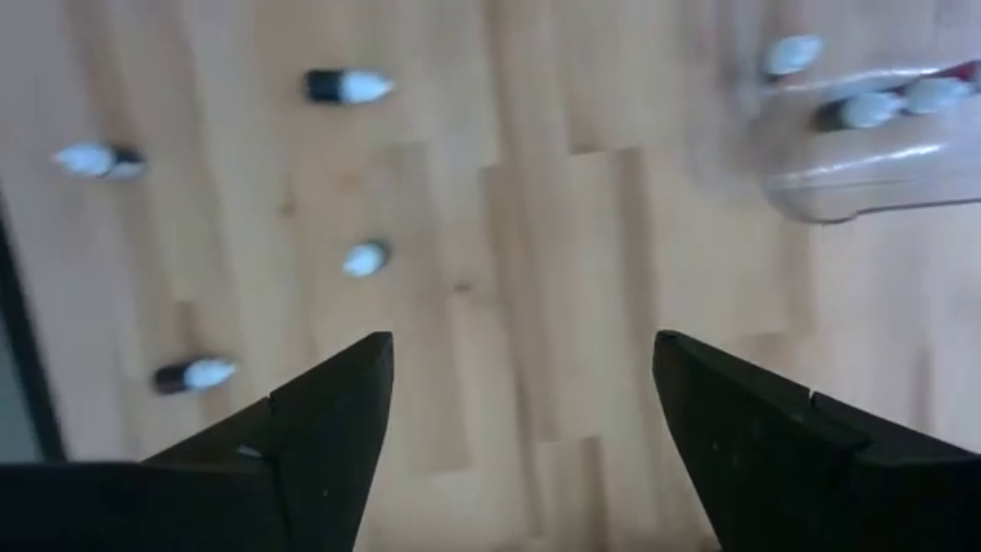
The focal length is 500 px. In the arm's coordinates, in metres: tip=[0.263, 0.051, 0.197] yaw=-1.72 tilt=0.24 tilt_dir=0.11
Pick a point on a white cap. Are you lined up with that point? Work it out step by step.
White cap: at (794, 51)
Spot straight below the gripper: (525, 261)
Error right in the picture ≈ 0.137 m
Error up in the picture ≈ 0.115 m
Picture right, in the arm's axes = (cos(yaw), sin(yaw)) = (cos(-1.72), sin(-1.72)) = (-0.149, -0.989)
Picture up, in the arm's axes = (-sin(yaw), cos(yaw)) = (0.989, -0.149)
Move = error right · picture right + error up · picture up = 0.137 · (-0.149, -0.989) + 0.115 · (0.989, -0.149) = (0.093, -0.153) m
Goal = tip + move = (0.263, 0.051) + (0.093, -0.153) = (0.356, -0.102) m
Length of the move = √(0.093² + (-0.153)²) = 0.179 m
Lined up (within 0.02 m)? 0.179 ≥ 0.02, so no
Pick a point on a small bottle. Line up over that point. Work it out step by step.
Small bottle: at (89, 160)
Spot straight below the gripper: (525, 261)
Error right in the picture ≈ -0.241 m
Error up in the picture ≈ 0.058 m
Picture right, in the arm's axes = (cos(yaw), sin(yaw)) = (cos(-1.72), sin(-1.72)) = (-0.149, -0.989)
Picture up, in the arm's axes = (-sin(yaw), cos(yaw)) = (0.989, -0.149)
Move = error right · picture right + error up · picture up = -0.241 · (-0.149, -0.989) + 0.058 · (0.989, -0.149) = (0.093, 0.230) m
Goal = tip + move = (0.263, 0.051) + (0.093, 0.230) = (0.356, 0.281) m
Length of the move = √(0.093² + 0.230²) = 0.248 m
Lined up already (within 0.02 m)? 0.248 ≥ 0.02, so no
